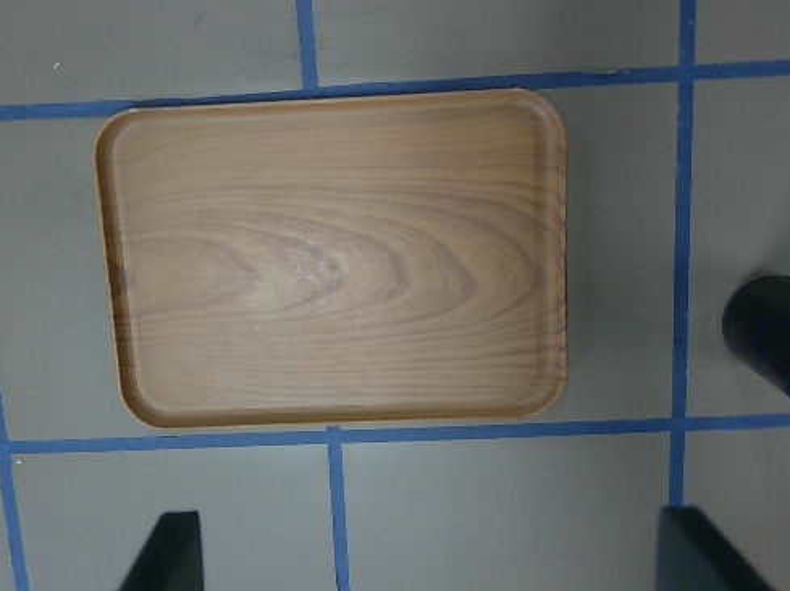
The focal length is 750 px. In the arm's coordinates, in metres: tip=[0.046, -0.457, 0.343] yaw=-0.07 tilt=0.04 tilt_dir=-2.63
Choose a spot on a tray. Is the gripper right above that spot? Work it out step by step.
Tray: at (323, 260)
Where the gripper would land: (405, 272)
Error right in the picture ≈ -0.056 m
Error up in the picture ≈ 0.009 m
Picture right, in the arm's axes = (cos(yaw), sin(yaw)) = (cos(-0.07), sin(-0.07)) = (0.998, -0.070)
Picture up, in the arm's axes = (-sin(yaw), cos(yaw)) = (0.070, 0.998)
Move = error right × picture right + error up × picture up = -0.056 × (0.998, -0.070) + 0.009 × (0.070, 0.998) = (-0.055, 0.013) m
Goal = tip + move = (0.046, -0.457) + (-0.055, 0.013) = (-0.009, -0.444) m
Length of the move = √((-0.055)² + 0.013²) = 0.057 m
Lined up (within 0.02 m)? 0.057 ≥ 0.02, so no
